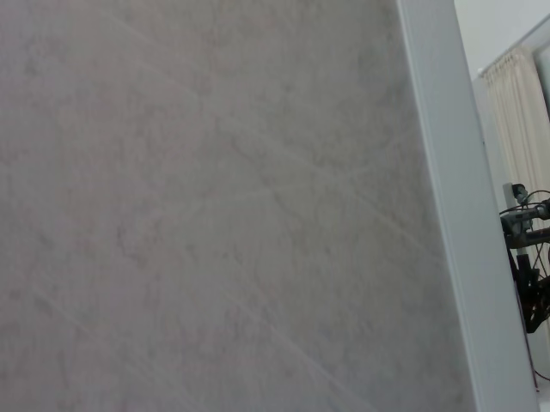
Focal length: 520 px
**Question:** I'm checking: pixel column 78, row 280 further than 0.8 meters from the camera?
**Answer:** No

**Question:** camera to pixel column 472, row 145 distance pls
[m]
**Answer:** Looks like 0.508 meters.

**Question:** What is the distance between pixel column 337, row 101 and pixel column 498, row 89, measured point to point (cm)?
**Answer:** Straight line: 239.4 centimeters.

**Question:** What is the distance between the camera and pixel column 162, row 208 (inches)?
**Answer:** About 19.4 inches.

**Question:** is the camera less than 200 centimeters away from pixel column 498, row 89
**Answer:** No

